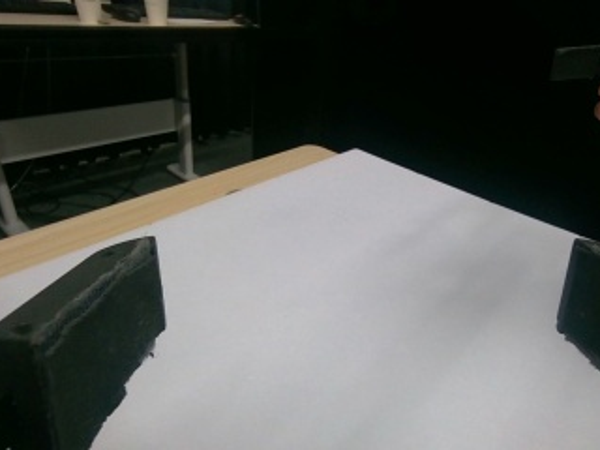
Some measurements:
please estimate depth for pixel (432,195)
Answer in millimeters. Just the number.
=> 599
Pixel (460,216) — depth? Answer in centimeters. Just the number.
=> 55.3
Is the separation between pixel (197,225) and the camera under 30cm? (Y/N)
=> N
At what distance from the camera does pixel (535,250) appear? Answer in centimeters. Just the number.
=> 49.2
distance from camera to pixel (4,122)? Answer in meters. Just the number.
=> 1.558
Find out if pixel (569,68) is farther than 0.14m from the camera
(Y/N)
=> Y
